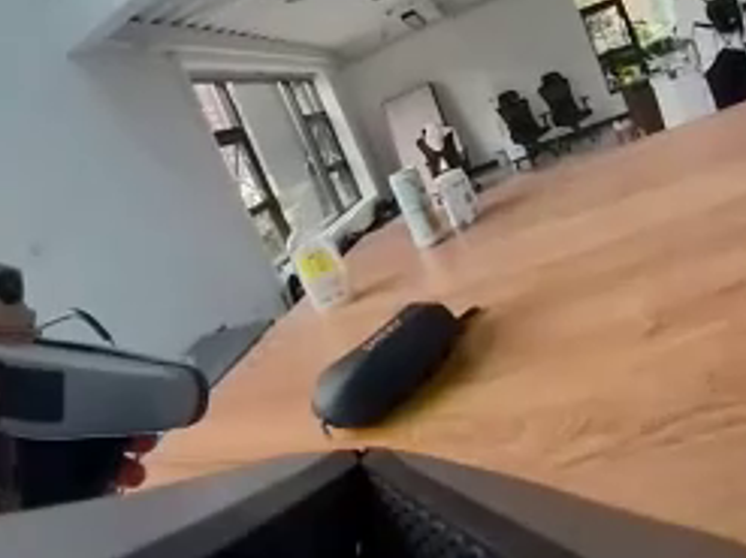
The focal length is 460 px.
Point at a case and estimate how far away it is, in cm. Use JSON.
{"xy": [388, 360], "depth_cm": 37.8}
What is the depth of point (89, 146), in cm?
259.2
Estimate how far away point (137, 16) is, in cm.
308.9
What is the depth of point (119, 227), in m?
2.65
